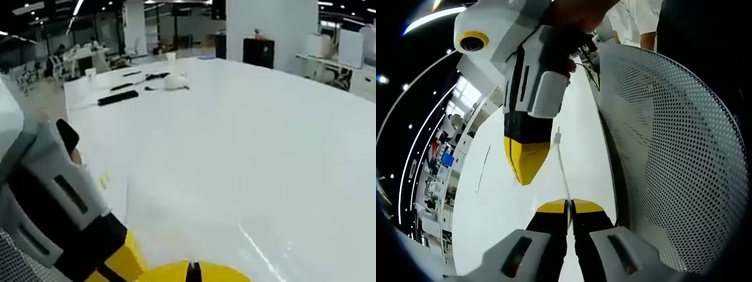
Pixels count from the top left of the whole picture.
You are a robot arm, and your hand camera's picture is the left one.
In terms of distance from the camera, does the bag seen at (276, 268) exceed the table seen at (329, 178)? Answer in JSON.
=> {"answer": false}
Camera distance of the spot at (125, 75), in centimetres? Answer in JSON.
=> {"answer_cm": 126}
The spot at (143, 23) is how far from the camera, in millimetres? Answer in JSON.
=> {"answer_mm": 5323}
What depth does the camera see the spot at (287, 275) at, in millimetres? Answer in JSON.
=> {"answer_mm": 222}
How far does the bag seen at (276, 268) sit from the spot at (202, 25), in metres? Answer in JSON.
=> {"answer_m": 5.93}
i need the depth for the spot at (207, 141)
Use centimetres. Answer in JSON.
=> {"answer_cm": 52}
